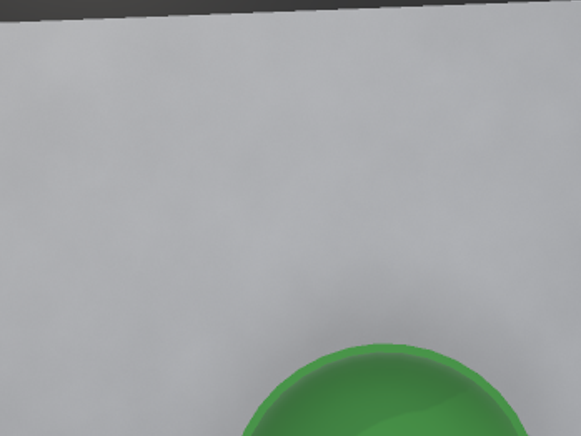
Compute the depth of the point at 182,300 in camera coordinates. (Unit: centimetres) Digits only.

25.8

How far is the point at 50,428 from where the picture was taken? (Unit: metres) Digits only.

0.264

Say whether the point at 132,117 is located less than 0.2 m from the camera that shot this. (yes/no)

no

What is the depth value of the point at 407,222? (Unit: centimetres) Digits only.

24.9

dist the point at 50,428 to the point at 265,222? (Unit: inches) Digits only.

4.7

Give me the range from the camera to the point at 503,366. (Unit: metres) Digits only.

0.246

